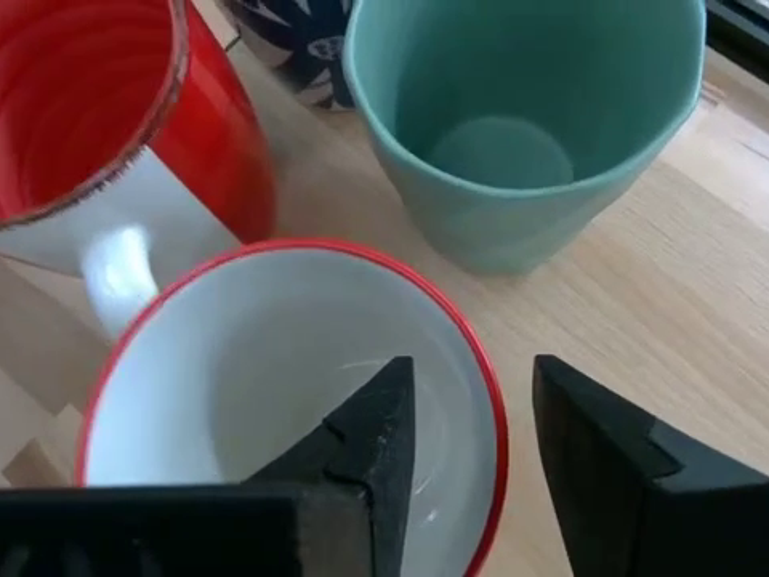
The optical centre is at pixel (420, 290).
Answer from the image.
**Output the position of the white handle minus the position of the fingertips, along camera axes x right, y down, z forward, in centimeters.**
(-8.7, -1.9, 1.9)

